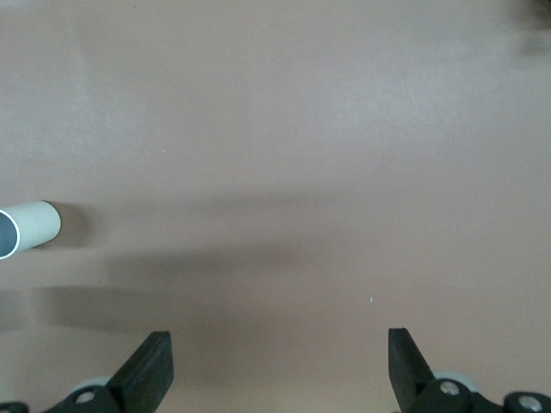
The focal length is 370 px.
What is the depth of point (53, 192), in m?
0.656
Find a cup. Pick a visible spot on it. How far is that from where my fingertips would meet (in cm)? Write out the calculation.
Where the fingertips would meet: at (282, 334), depth: about 16.4 cm
Cup: at (30, 223), depth: about 58.5 cm
Ahead = object depth - fingertip depth = 58.5 - 16.4 = 42.1 cm
Right of the fingertips: about -43.2 cm
Down from the fingertips: about -2.3 cm
Distance = sqrt(ahead^2 + right^2 + down^2) = sqrt(42.1^2 + (-43.2)^2 + (-2.3)^2) = 60.4 cm
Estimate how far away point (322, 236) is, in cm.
63.5
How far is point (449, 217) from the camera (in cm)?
61.2
